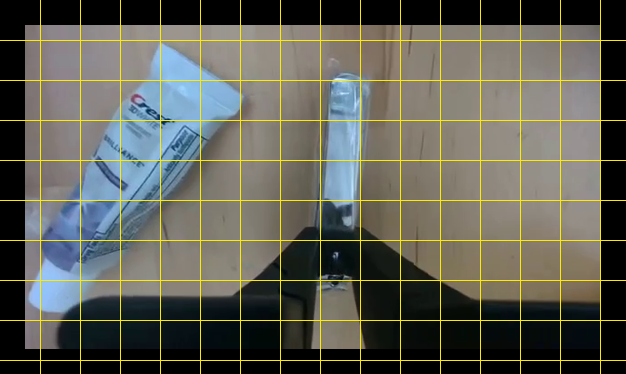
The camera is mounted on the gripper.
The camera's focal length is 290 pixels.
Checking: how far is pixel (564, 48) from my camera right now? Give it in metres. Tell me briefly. Pixel (564, 48) is at a depth of 0.104 m.
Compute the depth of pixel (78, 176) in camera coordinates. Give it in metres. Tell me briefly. Pixel (78, 176) sits 0.111 m from the camera.
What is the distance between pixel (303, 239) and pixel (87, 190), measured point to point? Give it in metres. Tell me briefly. The Euclidean distance from pixel (303, 239) to pixel (87, 190) measures 0.072 m.
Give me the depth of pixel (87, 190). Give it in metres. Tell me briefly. From the lens, pixel (87, 190) is about 0.094 m away.
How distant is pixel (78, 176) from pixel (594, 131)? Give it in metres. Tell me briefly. Pixel (594, 131) and pixel (78, 176) sit about 0.197 m from each other.
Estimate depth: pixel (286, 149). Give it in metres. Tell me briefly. In camera coordinates, pixel (286, 149) has a depth of 0.110 m.
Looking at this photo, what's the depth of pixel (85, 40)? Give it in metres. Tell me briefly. Pixel (85, 40) is at a depth of 0.103 m.
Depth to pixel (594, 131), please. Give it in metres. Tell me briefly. The z-distance from the camera to pixel (594, 131) is 0.109 m.
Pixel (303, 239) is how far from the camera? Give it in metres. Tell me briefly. The distance from the camera to pixel (303, 239) is 0.092 m.
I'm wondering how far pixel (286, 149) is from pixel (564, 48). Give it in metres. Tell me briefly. Straight-line distance, pixel (564, 48) to pixel (286, 149): 0.107 m.
